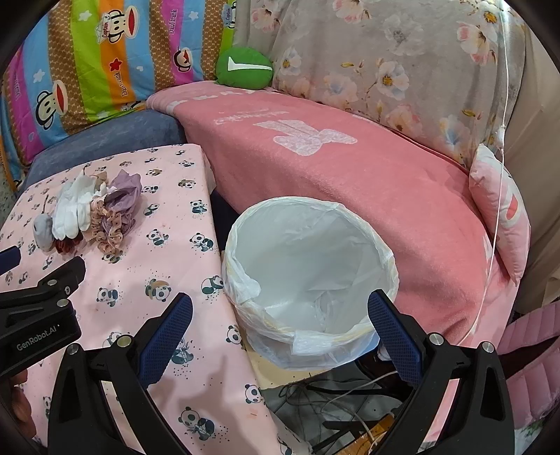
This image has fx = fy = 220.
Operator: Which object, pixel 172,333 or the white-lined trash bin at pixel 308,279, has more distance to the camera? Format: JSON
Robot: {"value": "white-lined trash bin at pixel 308,279"}
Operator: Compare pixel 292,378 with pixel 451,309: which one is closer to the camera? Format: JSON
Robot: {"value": "pixel 451,309"}
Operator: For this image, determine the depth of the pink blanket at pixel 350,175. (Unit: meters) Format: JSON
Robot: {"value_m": 0.412}
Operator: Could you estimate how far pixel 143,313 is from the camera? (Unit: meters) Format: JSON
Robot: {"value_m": 0.200}
